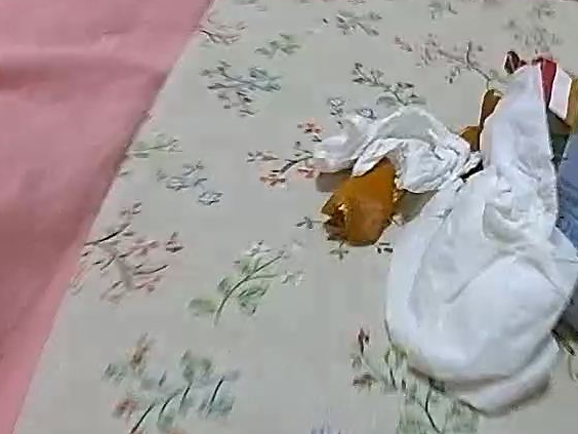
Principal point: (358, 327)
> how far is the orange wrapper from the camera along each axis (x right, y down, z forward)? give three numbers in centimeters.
(0.2, -4.1, 25.2)
